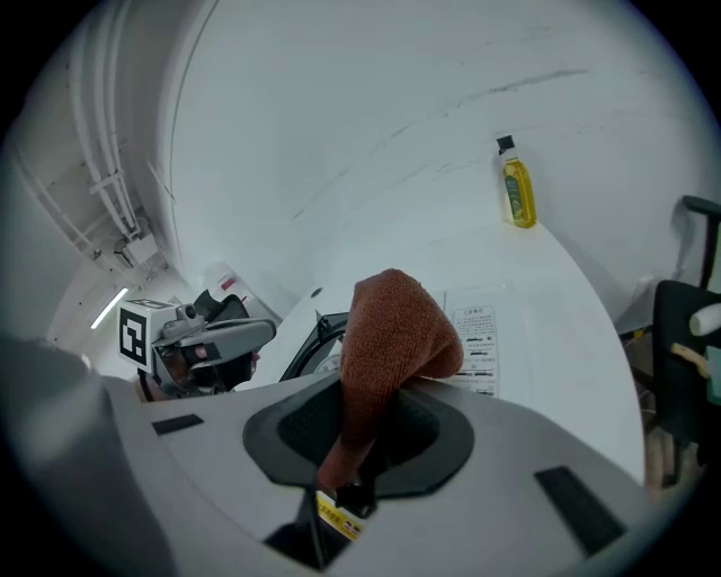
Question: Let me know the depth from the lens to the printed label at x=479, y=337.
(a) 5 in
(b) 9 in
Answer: a

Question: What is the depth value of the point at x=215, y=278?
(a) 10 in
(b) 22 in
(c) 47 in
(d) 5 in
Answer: c

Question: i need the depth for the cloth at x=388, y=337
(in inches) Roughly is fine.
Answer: 3 in

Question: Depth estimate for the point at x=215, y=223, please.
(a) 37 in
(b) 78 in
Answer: a

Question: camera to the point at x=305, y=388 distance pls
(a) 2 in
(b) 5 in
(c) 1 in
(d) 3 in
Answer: d

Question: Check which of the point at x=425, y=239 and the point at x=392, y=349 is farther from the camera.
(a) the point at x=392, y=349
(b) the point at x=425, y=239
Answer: b

